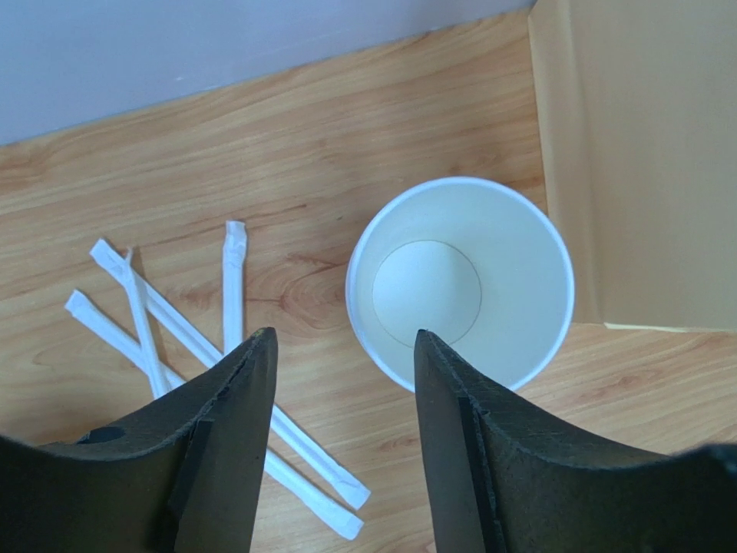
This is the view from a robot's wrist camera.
Prompt: Along the camera's viewing axis, how much farther is the surface at (198, 81) than the surface at (626, 87)? [centimeters]
Response: 9.0

Prompt: Along the camera's viewing axis, how much farther is the surface at (140, 329) than the surface at (603, 286)? [centimeters]
Response: 4.4

Prompt: If I'm looking through this camera, how far away is the surface at (268, 298)? [centimeters]
Response: 32.5

